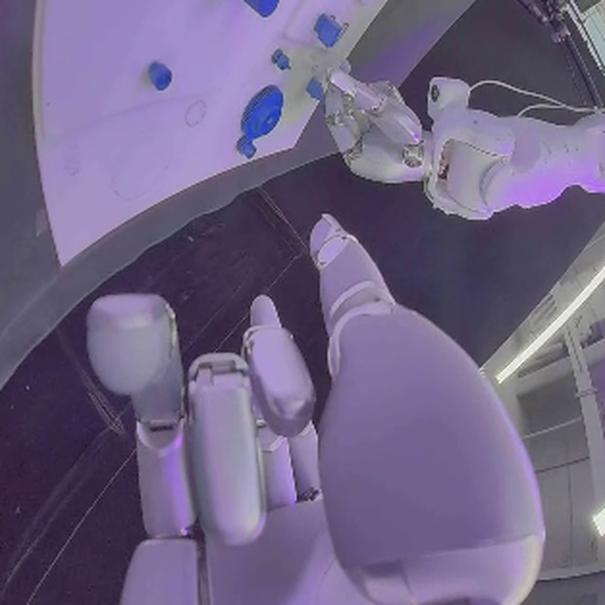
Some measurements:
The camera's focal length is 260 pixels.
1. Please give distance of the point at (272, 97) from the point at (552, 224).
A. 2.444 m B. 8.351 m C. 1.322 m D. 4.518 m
C.
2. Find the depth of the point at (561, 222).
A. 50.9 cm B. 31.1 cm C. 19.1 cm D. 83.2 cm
D.
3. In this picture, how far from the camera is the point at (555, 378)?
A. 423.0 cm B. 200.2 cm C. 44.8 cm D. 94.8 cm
B.
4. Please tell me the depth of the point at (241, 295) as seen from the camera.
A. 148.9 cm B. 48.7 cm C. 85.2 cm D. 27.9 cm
C.
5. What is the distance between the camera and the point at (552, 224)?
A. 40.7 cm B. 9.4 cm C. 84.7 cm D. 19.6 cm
C.
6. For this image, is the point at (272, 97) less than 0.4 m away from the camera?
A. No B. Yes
B.
